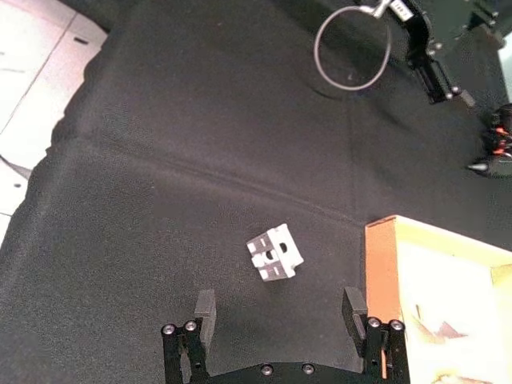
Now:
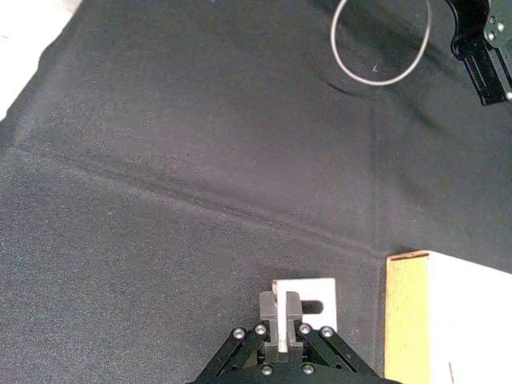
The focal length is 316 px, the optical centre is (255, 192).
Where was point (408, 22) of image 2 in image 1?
[375, 39]
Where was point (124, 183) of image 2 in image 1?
[162, 165]
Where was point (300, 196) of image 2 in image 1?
[295, 177]
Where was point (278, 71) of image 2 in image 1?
[273, 79]
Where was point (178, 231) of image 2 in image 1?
[204, 202]
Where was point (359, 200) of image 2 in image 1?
[341, 181]
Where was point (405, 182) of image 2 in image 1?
[377, 167]
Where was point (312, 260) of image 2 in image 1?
[307, 226]
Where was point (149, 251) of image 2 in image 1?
[184, 216]
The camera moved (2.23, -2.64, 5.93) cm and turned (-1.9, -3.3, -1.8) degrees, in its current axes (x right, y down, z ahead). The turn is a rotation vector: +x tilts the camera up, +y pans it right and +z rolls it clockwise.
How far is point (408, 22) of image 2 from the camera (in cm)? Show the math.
Match in image 1: (375, 39)
Lens distortion: small
Without the rotation = (375, 39) rotated by (1.9, 3.3, 1.8) degrees = (404, 26)
Disparity in x = 404 − 408 = -4 px, too small to triangulate
Estimated depth ≈ 36.9 cm
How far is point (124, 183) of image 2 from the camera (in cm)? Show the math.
Match in image 1: (162, 165)
Lens distortion: small
Without the rotation = (162, 165) rotated by (1.9, 3.3, 1.8) degrees = (182, 152)
Disparity in x = 182 − 124 = 58 px
Pixels from centre = 182 − 255 = -73 px
Depth = (focal length × move right − pixels from centre × move ahead) / disparity = (316 × 2.23 − (-73) × 5.93) / 58 = (704.68 − (-432.89)) / 58 = 1137.57 / 58 = 19.6 cm
